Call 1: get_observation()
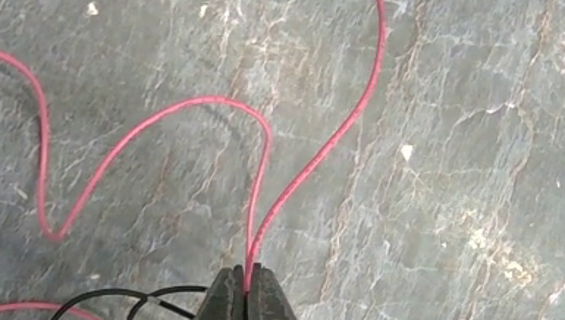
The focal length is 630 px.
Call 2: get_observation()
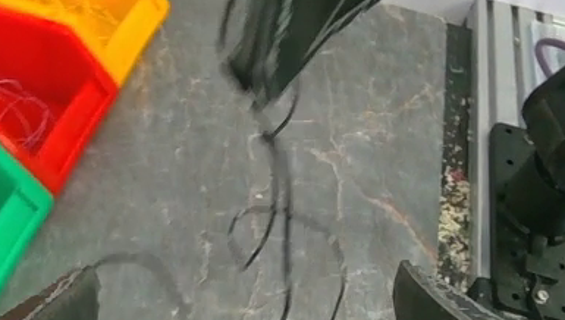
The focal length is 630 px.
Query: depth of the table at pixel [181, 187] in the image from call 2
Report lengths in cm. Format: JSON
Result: {"answer_cm": 50.9}
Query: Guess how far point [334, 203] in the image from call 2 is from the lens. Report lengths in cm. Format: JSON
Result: {"answer_cm": 52.8}
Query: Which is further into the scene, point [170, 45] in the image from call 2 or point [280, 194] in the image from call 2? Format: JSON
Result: {"answer": "point [170, 45] in the image from call 2"}
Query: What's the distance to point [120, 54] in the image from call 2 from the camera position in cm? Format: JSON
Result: {"answer_cm": 53.3}
